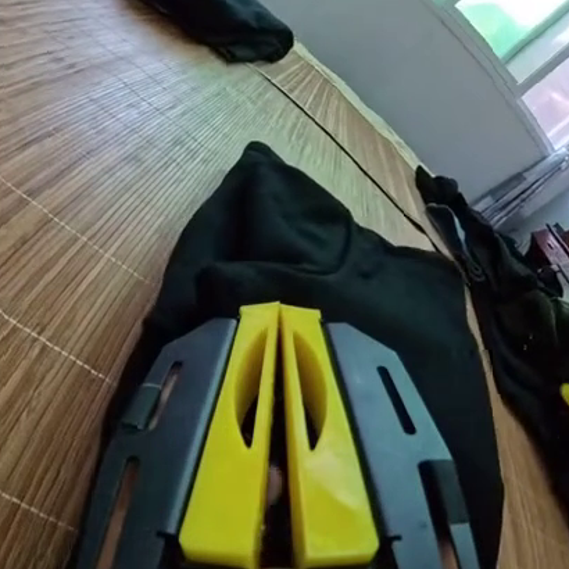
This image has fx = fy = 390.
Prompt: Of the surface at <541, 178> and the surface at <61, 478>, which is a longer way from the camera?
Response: The surface at <541, 178> lies farther out.

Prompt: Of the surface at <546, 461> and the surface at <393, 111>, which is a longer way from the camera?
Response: The surface at <393, 111> lies farther out.

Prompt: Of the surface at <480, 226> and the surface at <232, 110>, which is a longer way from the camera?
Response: The surface at <480, 226> lies farther out.

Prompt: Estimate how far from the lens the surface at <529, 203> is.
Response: The surface at <529, 203> sits about 234.1 centimetres away.

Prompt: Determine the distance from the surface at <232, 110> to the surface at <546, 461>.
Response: Roughly 83.6 centimetres in a straight line.

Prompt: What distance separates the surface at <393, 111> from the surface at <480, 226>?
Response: About 157.9 centimetres.

